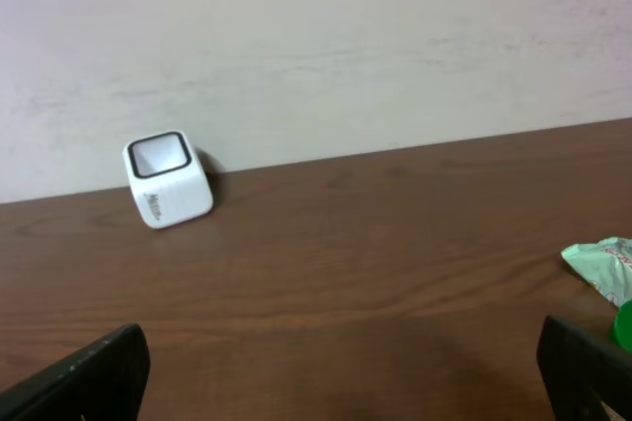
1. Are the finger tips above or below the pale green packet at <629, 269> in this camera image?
below
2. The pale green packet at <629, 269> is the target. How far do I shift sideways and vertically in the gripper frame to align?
right by 222 millimetres, then down by 89 millimetres
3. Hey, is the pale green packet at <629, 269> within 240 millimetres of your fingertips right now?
no
